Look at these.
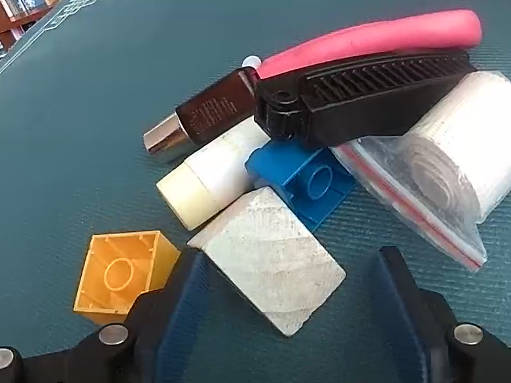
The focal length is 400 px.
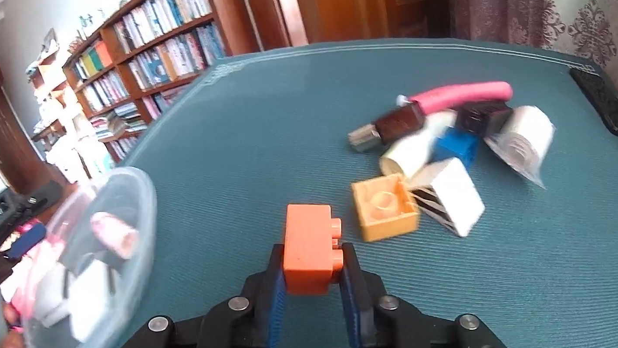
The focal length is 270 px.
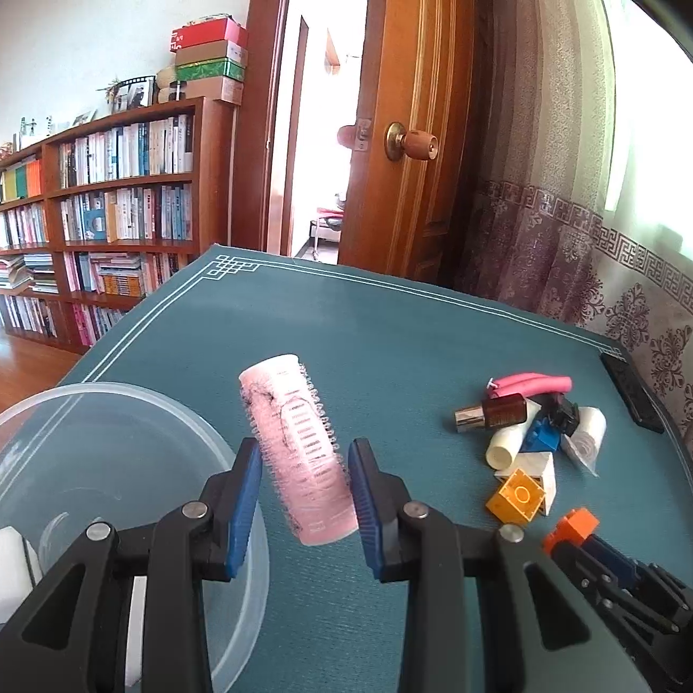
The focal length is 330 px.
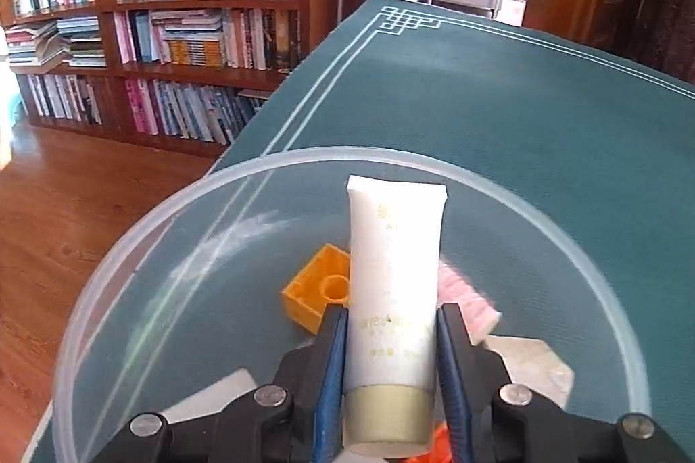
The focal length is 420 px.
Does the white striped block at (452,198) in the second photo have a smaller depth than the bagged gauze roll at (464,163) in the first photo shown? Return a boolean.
False
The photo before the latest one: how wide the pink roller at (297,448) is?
About 3 cm
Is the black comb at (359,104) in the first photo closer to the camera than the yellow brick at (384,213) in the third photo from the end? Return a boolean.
True
